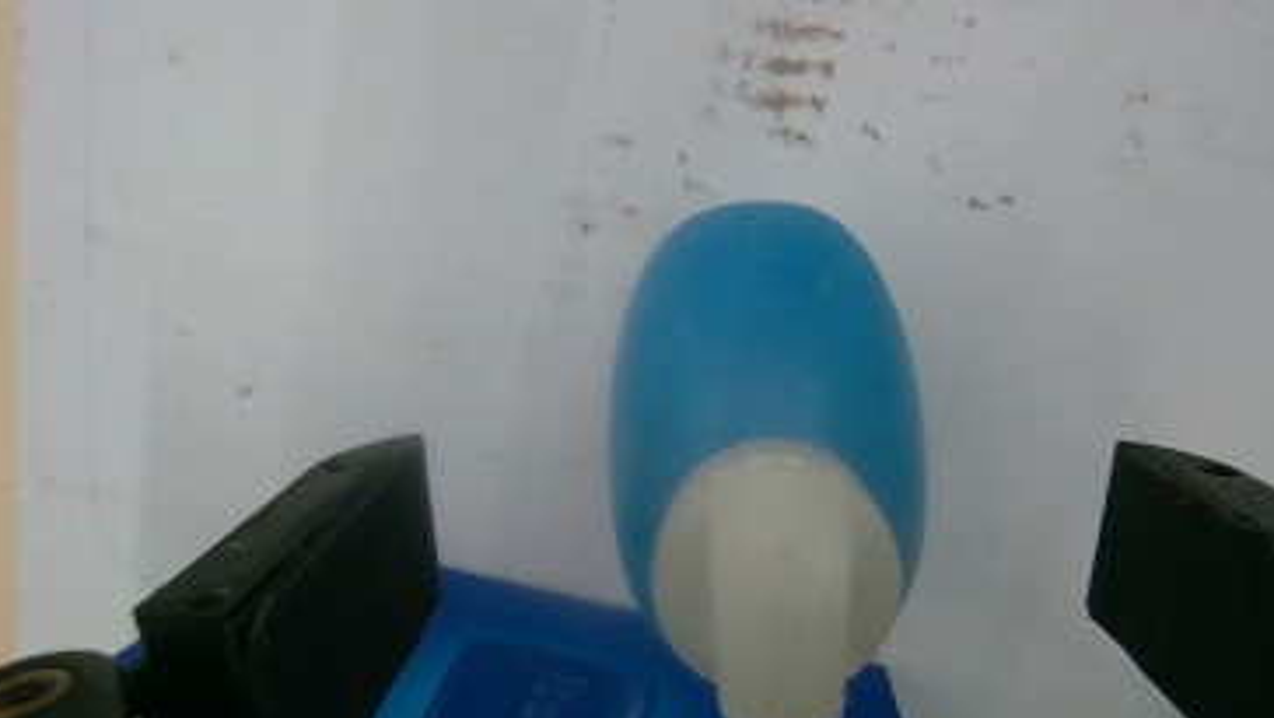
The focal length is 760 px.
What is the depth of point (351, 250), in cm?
28.1
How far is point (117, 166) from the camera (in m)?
0.28
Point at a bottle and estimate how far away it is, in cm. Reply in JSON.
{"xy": [764, 418], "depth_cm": 10.7}
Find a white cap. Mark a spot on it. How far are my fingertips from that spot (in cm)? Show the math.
Where the fingertips would meet: pixel (751, 472), depth ≈ 11.4 cm
White cap: pixel (775, 548), depth ≈ 9.4 cm
Ahead = object depth − fingertip depth = 9.4 − 11.4 = -2.0 cm
Right of the fingertips ≈ 0.1 cm
Down from the fingertips ≈ 0.8 cm
Straight-line distance = √(ahead² + right² + down²) = √((-2.0)² + 0.1² + 0.8²) = 2.2 cm
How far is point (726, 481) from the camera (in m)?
0.10
